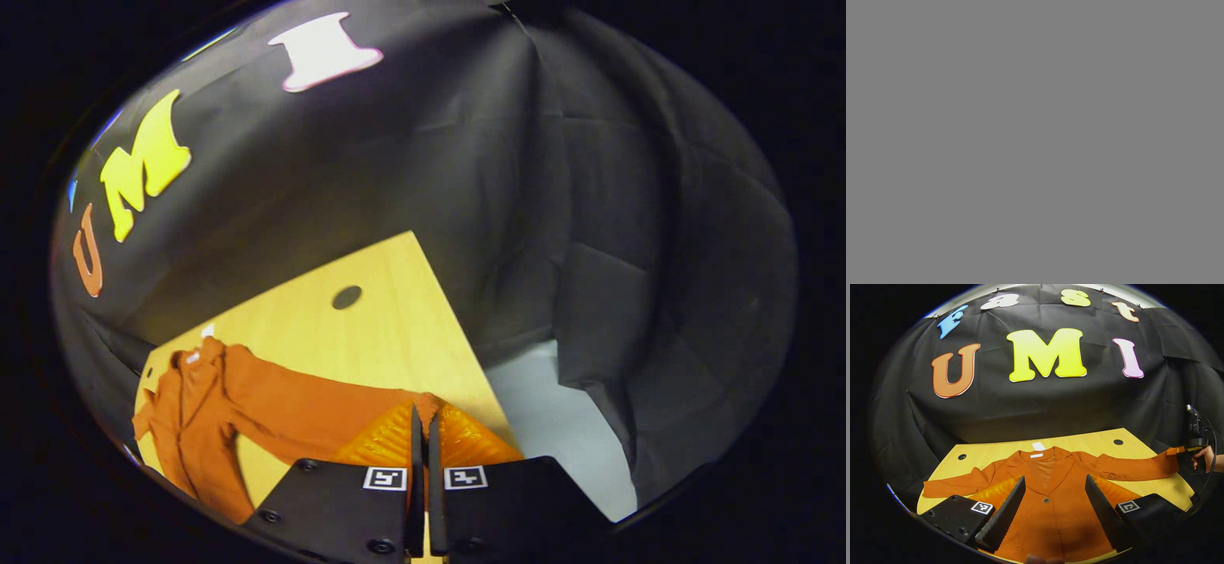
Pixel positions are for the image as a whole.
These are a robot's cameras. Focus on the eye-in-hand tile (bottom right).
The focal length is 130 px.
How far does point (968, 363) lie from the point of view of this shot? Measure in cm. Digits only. 48.0
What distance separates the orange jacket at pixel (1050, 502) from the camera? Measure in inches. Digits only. 10.8
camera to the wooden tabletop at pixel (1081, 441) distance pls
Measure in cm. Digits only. 59.9
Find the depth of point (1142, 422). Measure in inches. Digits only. 23.9
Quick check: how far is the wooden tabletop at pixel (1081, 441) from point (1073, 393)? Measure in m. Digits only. 0.276
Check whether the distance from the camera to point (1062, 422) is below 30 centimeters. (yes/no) no
